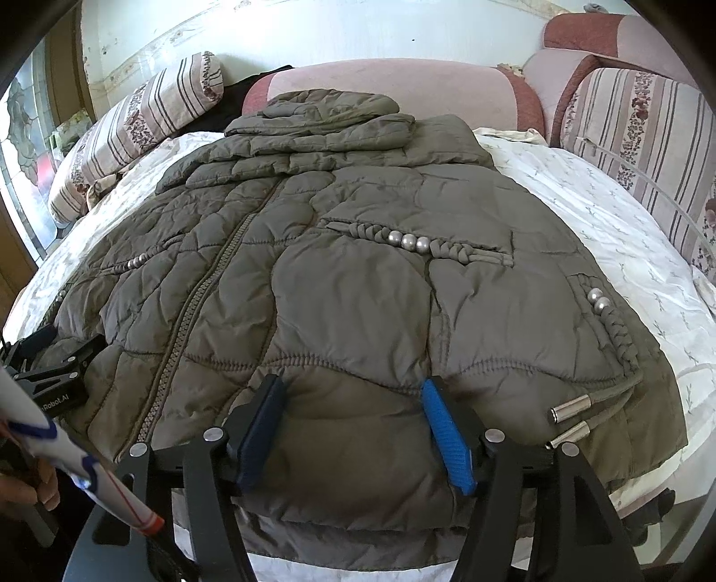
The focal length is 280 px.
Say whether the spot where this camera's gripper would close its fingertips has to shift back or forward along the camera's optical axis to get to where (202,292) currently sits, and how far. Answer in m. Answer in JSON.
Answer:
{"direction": "forward", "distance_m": 0.021}

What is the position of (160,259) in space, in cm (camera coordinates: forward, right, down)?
(18.5, -15.9, -4.0)

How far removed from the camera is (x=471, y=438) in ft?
0.23

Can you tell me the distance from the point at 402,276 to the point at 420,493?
10.5 centimetres

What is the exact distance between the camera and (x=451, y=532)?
0.248 ft

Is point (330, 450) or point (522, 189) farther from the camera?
point (522, 189)

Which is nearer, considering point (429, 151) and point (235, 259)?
point (235, 259)

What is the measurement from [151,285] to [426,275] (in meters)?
0.19

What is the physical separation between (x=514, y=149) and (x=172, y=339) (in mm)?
620

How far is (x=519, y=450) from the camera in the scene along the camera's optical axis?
0.06 m

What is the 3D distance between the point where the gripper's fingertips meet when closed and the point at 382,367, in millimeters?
23

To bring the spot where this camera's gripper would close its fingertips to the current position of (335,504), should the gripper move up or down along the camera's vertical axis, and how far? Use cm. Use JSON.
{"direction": "down", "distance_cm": 3.1}

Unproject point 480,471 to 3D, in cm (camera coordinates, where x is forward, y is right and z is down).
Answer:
(6.1, 3.5, 4.5)

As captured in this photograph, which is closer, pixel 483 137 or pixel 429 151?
pixel 429 151

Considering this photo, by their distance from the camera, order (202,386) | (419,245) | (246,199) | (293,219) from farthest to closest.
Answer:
(246,199)
(293,219)
(419,245)
(202,386)

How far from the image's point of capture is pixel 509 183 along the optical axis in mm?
223

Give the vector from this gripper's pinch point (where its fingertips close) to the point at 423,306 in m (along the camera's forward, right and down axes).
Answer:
(0.004, 0.033, -0.037)

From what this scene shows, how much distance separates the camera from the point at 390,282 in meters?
0.14

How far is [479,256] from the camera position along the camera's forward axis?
6.06 inches

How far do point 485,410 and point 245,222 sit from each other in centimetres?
21.8

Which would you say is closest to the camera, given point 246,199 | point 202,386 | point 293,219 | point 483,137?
point 202,386

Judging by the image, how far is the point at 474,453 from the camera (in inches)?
2.56

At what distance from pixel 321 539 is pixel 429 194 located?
0.25 metres

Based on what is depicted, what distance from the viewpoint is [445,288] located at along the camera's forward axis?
0.461 ft

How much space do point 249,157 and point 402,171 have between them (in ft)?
0.65

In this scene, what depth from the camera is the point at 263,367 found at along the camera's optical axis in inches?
4.59

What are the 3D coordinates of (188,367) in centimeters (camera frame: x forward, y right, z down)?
(11.5, -8.1, 2.9)
